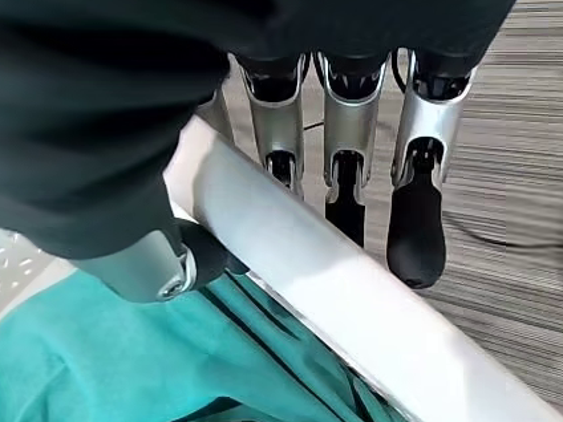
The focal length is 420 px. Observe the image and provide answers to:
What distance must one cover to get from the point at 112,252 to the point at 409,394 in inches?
2.53

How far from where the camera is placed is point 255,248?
0.102 metres

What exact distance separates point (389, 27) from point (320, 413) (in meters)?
0.101

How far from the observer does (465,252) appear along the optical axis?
703 mm

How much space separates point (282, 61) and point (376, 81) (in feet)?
0.107

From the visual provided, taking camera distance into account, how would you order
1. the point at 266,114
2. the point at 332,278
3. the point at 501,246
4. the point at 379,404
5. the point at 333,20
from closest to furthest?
the point at 333,20
the point at 332,278
the point at 379,404
the point at 266,114
the point at 501,246

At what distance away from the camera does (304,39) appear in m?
0.071

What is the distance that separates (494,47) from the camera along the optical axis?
86.4 centimetres

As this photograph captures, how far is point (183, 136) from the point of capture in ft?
0.389

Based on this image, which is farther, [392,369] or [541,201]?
[541,201]

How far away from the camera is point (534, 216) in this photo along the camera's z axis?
2.225 feet

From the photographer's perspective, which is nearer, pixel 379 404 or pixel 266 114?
pixel 379 404

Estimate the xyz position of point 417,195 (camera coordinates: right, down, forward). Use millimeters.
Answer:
(39, -4, 118)

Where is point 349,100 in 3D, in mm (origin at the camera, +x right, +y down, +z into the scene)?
(22, -35, 136)

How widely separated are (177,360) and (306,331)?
44mm

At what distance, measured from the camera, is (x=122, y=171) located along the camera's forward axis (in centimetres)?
6.2

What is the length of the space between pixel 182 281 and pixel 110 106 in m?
0.047

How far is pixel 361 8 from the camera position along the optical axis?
0.217 feet

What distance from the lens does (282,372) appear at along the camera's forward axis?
127 mm

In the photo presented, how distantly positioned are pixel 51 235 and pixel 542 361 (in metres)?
0.700

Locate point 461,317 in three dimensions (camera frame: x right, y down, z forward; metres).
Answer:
(0.299, 0.176, 0.657)

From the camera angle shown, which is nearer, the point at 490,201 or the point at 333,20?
the point at 333,20

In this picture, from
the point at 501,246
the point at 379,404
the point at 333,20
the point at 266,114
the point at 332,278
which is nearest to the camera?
the point at 333,20
